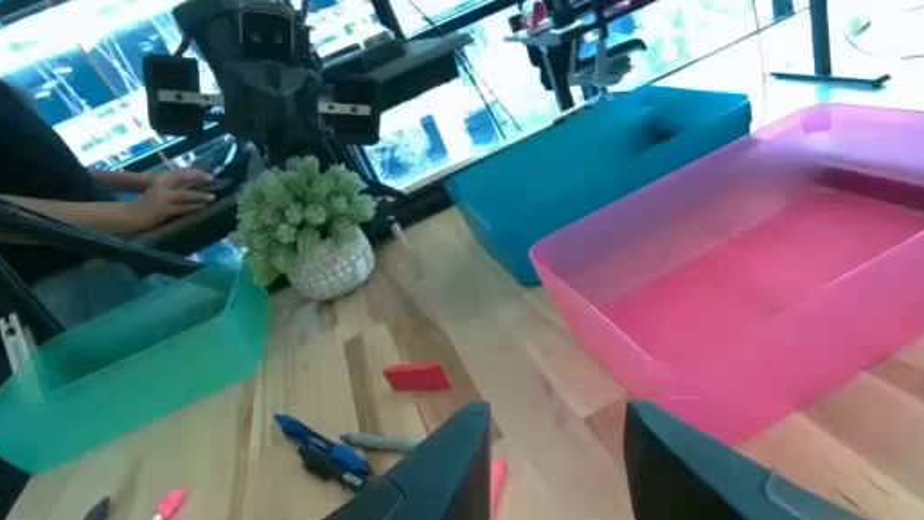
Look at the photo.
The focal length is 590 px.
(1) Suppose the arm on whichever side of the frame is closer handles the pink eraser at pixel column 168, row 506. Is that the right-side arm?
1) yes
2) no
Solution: 2
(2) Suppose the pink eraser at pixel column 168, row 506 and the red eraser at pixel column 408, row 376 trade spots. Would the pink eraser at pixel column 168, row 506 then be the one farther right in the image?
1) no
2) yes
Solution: 2
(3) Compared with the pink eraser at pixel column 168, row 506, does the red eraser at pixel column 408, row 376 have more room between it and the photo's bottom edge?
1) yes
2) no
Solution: 1
